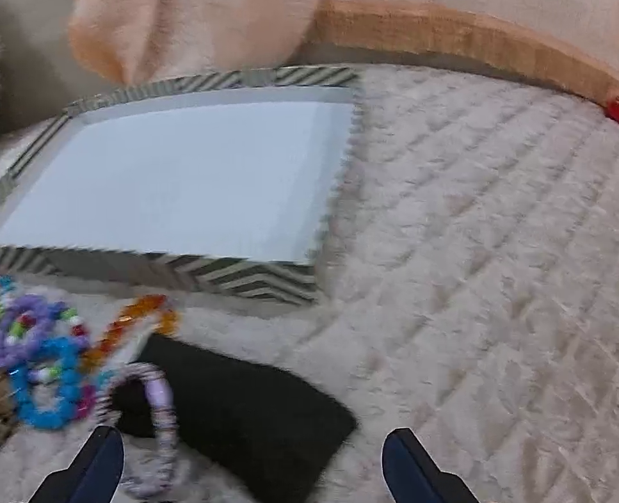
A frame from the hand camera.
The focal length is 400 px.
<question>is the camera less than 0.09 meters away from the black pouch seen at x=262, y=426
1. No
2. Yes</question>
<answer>1. No</answer>
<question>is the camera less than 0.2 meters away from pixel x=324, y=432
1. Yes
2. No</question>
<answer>1. Yes</answer>
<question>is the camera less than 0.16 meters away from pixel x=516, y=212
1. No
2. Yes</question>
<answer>1. No</answer>
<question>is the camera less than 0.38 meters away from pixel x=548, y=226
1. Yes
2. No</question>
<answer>1. Yes</answer>
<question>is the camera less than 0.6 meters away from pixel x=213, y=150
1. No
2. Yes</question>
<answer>2. Yes</answer>
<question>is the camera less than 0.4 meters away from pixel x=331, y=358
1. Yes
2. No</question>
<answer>1. Yes</answer>
